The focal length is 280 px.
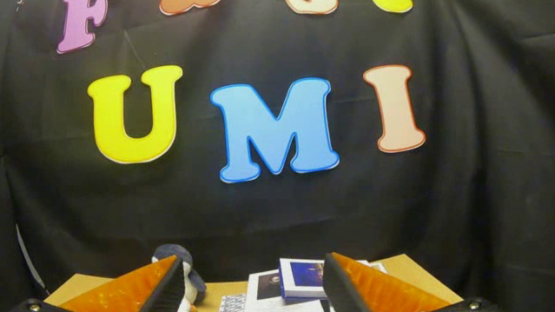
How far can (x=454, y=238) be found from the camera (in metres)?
0.797

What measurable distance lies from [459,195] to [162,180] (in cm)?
93.1

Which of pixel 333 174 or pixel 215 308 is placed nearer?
pixel 215 308

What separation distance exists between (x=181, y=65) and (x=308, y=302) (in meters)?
0.786

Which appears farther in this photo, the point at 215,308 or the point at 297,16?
the point at 297,16

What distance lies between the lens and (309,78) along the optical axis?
78.3cm

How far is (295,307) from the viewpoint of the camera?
0.487m

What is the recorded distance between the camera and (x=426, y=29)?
0.781 metres

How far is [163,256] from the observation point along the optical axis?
1.923 ft

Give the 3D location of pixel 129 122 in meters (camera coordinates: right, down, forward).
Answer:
(-0.449, -0.117, 0.783)

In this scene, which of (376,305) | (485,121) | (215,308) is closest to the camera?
(376,305)

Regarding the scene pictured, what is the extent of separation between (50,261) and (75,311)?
118.3 cm

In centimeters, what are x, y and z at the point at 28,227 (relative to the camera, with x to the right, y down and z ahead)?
(-100.3, 35.0, 79.3)

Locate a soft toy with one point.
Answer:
(188, 288)

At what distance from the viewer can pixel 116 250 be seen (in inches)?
31.29

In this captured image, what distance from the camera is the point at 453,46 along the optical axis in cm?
76.6

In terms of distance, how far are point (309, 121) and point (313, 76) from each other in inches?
5.86

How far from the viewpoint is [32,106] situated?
0.771 meters
